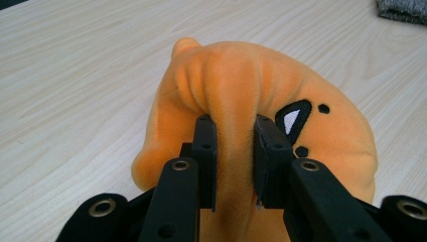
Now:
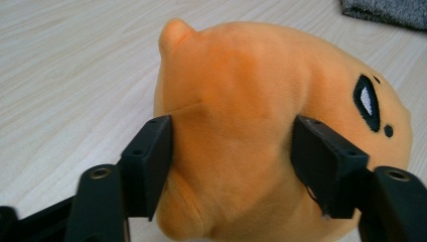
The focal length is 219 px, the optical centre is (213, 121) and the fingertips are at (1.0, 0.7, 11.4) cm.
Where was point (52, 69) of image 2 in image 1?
[115, 60]
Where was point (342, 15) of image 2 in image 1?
[378, 17]
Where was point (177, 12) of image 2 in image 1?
[219, 15]
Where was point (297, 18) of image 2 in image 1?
[332, 20]
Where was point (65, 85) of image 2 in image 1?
[125, 73]
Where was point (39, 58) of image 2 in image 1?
[105, 52]
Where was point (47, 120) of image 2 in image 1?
[111, 100]
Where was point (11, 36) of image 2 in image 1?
[85, 34]
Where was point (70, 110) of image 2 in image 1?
[129, 93]
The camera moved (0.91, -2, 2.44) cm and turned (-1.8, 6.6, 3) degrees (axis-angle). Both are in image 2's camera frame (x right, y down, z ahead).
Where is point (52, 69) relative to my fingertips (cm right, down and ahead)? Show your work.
Same point in image 1: (115, 60)
Lens distortion: small
Corrected for the turn = (115, 60) rotated by (1.8, -6.6, -3) degrees = (78, 55)
Parallax in x = 78 − 52 = 26 px
Pixels from centre = 78 − 213 = -135 px
Depth = (focal length × move right − pixels from centre × move ahead) / parallax = (219 × 0.91 − (-135) × 2.44) / 26 = (199.29 − (-329.4)) / 26 = 528.69 / 26 = 20.3 cm
Right of the camera ≈ -15.1 cm
Down from the camera ≈ -4.9 cm
Offset = (right, down, depth) − fingertips = (-15.1, -4.9, 20.3) − (1.0, 0.7, 11.4) = (-16.1, -5.6, 8.9) cm
Would the fingertips close on that exact spot? no
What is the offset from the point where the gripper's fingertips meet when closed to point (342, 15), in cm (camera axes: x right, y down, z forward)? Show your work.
Same point in image 1: (378, 17)
Lens distortion: small
Corrected for the turn = (378, 17) rotated by (1.8, -6.6, -3) degrees = (338, 9)
Parallax in y = 9 − 15 = -6 px, too small to triangulate
Estimated depth ≈ 27.4 cm
Right of the camera ≈ 16.3 cm
Down from the camera ≈ -13.3 cm
Offset = (right, down, depth) − fingertips = (16.3, -13.3, 27.4) − (1.0, 0.7, 11.4) = (15.3, -14.0, 16.0) cm
Would the fingertips close on that exact spot? no
